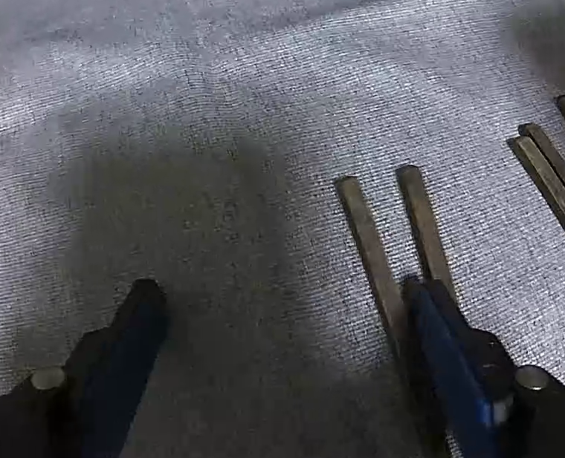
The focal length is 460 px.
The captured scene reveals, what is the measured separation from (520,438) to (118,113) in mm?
164

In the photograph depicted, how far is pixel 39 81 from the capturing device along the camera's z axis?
0.171m

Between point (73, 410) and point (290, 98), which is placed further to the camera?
point (290, 98)

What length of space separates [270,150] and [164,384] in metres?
0.085

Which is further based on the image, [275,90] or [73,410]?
[275,90]

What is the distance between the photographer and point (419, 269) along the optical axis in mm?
139

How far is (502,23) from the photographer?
179 millimetres

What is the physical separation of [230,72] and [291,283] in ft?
0.282

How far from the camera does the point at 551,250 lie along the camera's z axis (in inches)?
5.55

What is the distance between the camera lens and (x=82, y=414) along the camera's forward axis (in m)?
0.072

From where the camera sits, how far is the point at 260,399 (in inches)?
5.01

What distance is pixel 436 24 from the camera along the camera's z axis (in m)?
0.178

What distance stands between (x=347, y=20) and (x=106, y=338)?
15.7cm

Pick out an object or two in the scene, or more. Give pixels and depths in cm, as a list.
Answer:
- grey-blue cloth (210, 19): 18.0 cm

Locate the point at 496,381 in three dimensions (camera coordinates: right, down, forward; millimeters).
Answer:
(41, 31, 79)

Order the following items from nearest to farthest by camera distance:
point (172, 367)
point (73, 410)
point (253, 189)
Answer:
point (73, 410) → point (172, 367) → point (253, 189)

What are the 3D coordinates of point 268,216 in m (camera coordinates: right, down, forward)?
(-0.004, -0.004, 0.147)

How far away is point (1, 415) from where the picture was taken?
0.222 ft
